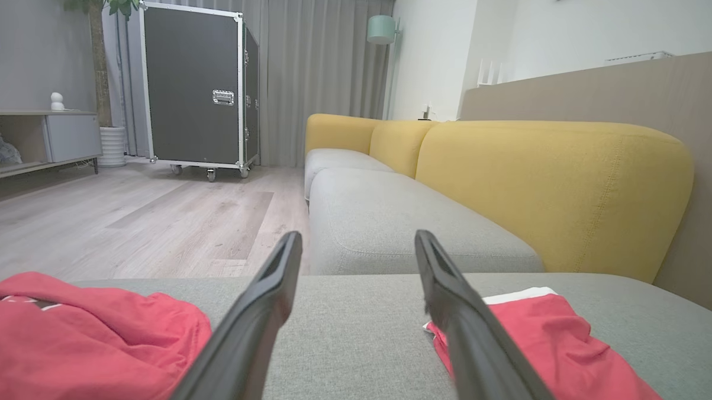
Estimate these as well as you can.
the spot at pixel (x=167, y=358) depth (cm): 23
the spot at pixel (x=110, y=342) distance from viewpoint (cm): 22
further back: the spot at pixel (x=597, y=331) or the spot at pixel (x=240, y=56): spot at pixel (x=240, y=56)
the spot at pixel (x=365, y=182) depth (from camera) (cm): 124
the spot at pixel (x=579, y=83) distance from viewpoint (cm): 107
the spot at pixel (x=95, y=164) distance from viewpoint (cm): 232
